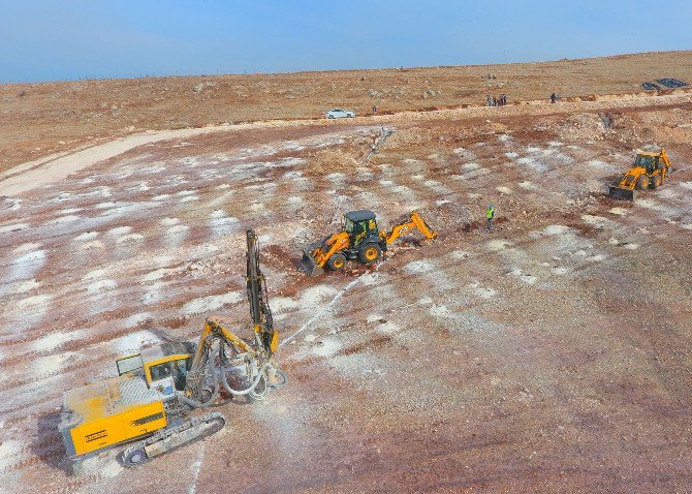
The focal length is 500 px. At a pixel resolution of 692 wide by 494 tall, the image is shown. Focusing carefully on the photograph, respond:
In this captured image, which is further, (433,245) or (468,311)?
(433,245)

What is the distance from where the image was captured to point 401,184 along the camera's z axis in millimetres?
28750

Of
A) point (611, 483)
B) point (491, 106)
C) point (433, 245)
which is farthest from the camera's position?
point (491, 106)

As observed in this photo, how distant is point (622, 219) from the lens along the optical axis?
24.1 m

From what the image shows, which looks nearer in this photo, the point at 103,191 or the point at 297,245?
the point at 297,245

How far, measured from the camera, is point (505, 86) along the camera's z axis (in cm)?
6134

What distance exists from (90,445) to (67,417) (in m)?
0.78

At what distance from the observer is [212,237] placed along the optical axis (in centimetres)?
2314

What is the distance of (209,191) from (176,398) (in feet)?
60.2

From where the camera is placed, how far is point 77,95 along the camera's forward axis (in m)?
63.2

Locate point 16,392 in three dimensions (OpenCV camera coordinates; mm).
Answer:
(-9239, 4063, 14133)

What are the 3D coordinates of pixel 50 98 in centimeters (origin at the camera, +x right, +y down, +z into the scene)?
(-3640, -1823, 6209)

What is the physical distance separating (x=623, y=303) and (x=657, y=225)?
27.2 ft

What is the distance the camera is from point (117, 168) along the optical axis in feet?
112

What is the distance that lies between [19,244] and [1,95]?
175ft

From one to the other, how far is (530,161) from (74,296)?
26030 millimetres

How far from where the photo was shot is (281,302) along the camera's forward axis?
18219 millimetres

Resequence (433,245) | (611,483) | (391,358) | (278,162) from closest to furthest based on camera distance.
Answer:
(611,483) < (391,358) < (433,245) < (278,162)

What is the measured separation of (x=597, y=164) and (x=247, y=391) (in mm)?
26676

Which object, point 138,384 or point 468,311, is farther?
point 468,311

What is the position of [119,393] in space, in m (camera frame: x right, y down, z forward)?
(-5.14, 3.31, 11.45)

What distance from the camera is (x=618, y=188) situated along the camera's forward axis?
85.8 feet

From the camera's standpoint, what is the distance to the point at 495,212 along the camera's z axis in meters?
25.4
